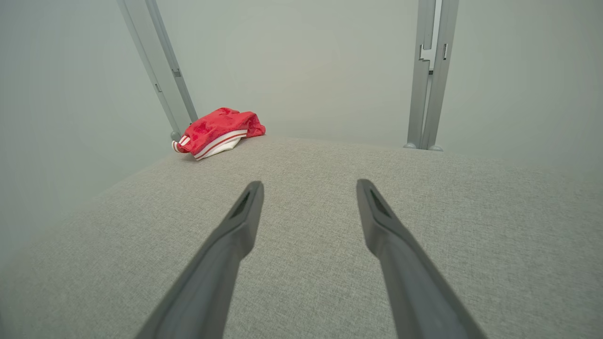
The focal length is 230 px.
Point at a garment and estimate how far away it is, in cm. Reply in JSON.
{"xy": [212, 135], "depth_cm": 48.3}
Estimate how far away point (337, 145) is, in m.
0.456
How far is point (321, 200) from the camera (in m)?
0.299
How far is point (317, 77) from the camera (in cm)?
72.7
